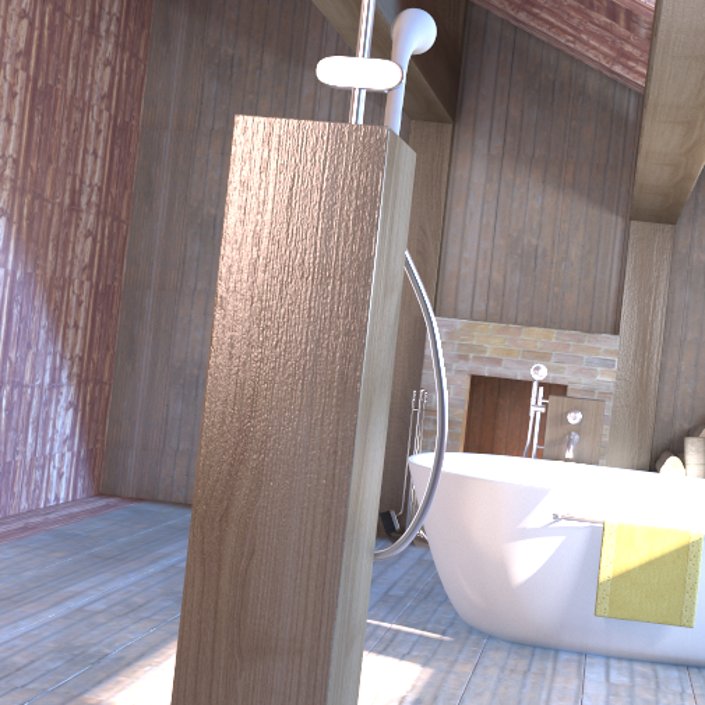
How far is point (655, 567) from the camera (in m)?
4.560
